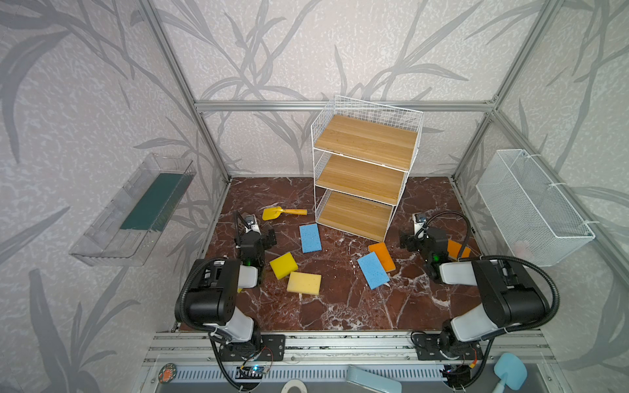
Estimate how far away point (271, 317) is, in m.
0.814
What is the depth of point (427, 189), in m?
1.189
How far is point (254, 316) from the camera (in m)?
0.820
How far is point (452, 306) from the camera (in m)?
0.842
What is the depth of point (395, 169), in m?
0.694
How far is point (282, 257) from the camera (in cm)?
93.0
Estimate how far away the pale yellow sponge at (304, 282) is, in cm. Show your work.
True span ≈ 11.8 cm
Edge pixels: (288, 281), (320, 284)
Span in the image = √((320 − 288)² + (284 − 281)²) = 32 px
Focal length ≈ 240 px
Distance from the camera = focal length × true span ÷ span in the image = 240 × 11.8 ÷ 32 = 88.5 cm
